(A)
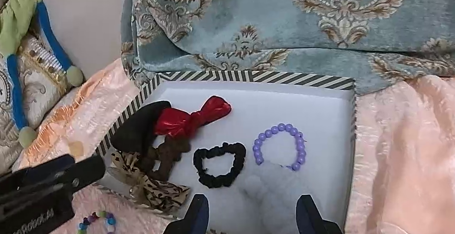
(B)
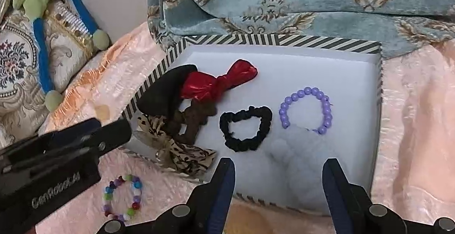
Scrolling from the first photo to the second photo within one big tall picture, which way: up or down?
down
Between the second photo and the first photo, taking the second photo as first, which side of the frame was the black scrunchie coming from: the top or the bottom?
the top
